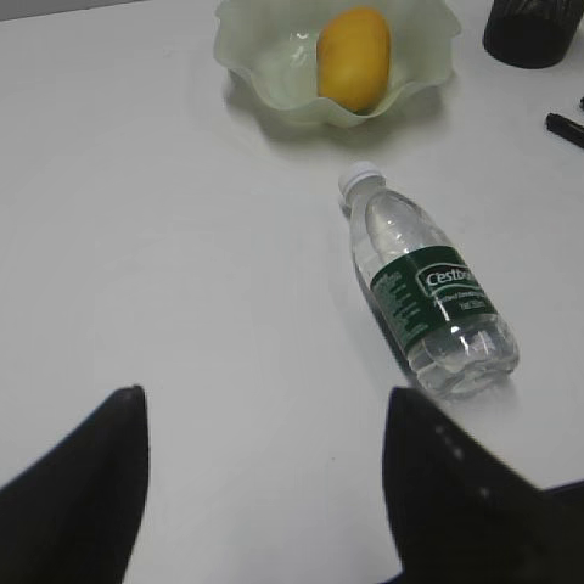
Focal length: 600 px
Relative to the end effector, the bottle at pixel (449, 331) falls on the right.
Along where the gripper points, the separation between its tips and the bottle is 20.4 cm.
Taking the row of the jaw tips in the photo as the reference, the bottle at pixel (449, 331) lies above it.
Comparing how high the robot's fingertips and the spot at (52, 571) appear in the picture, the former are higher.
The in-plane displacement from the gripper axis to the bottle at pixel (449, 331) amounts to 10.8 cm to the right and 7.7 cm down.
